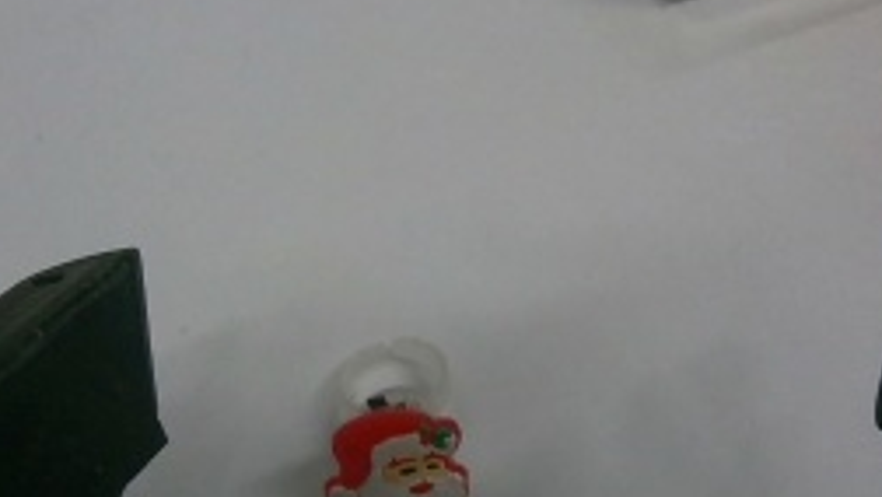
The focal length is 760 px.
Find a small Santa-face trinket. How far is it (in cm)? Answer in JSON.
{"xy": [400, 484], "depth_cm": 12.1}
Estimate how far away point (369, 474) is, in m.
0.119
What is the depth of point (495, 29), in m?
0.213
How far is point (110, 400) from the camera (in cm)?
7.9
